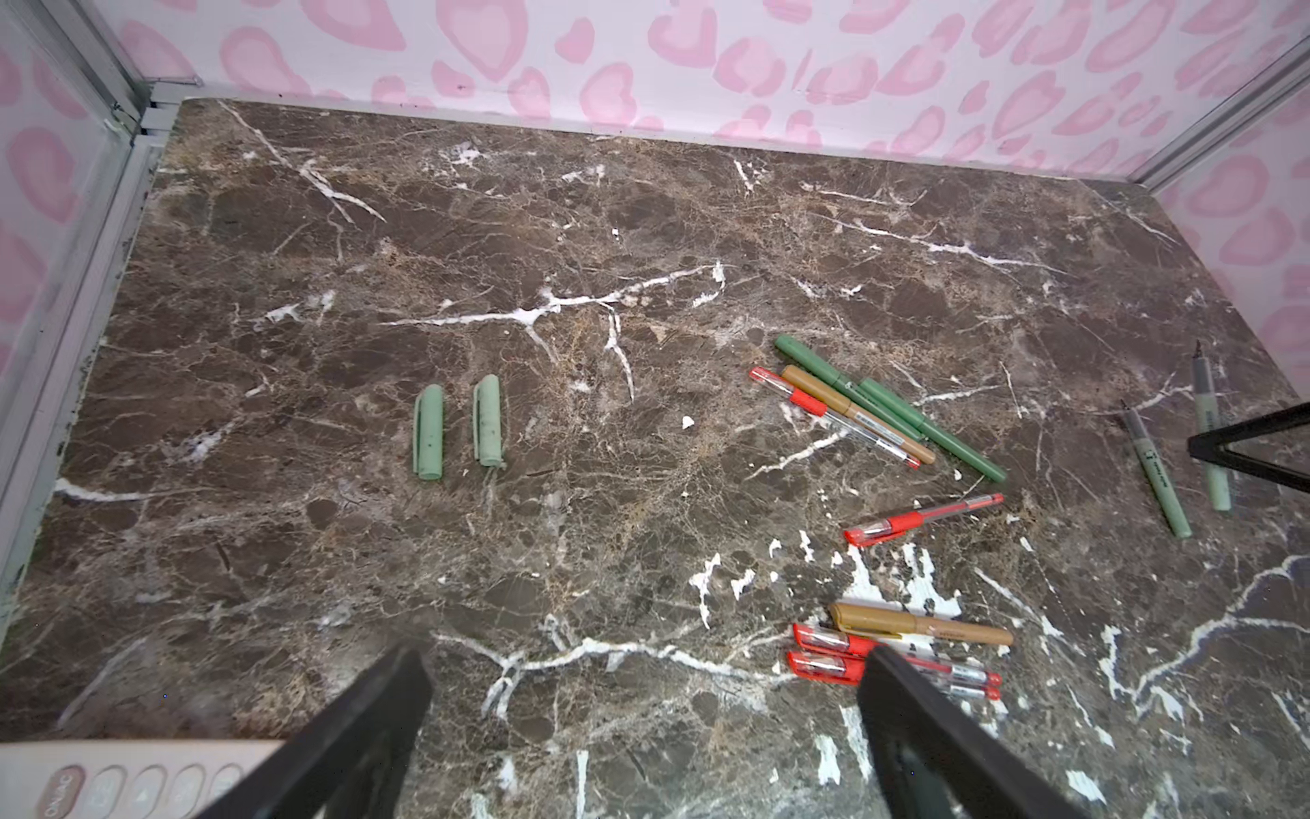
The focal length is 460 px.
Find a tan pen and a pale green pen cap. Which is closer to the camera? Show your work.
Tan pen: pixel (793, 373), depth ≈ 36.7 cm
Pale green pen cap: pixel (430, 405), depth ≈ 29.6 cm
Comparison: 29.6 < 36.7
Answer: pale green pen cap
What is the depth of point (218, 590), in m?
0.244
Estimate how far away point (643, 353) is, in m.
0.359
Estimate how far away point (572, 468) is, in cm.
31.0
